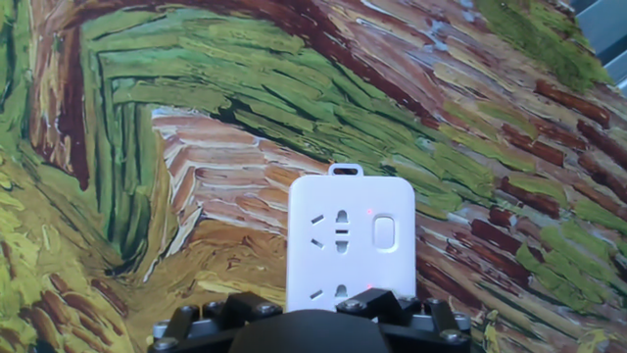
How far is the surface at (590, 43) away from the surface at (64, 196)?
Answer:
~0.356 metres.
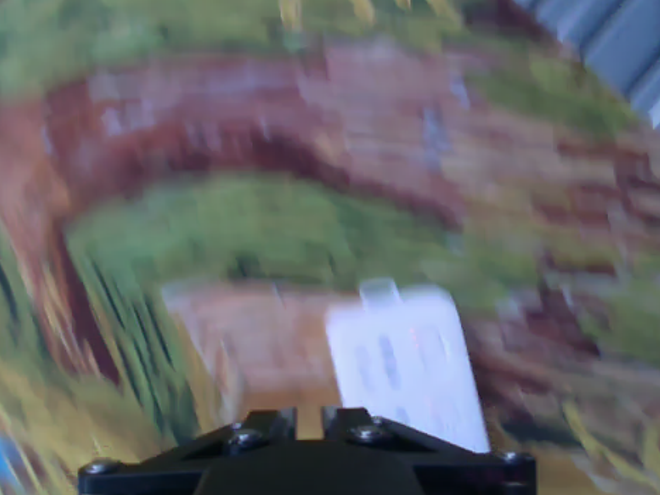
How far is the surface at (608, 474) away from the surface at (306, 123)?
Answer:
~0.281 metres.
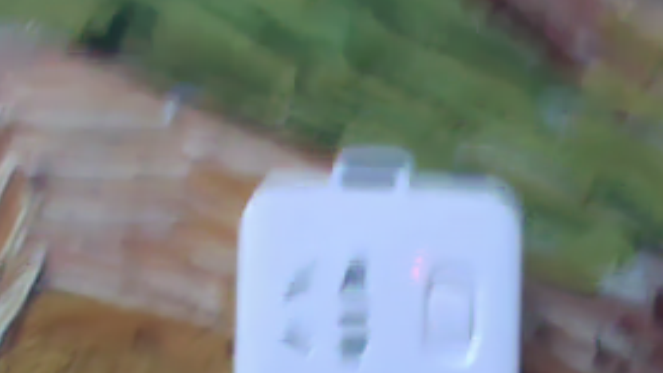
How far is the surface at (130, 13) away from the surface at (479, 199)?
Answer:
~0.110 metres.
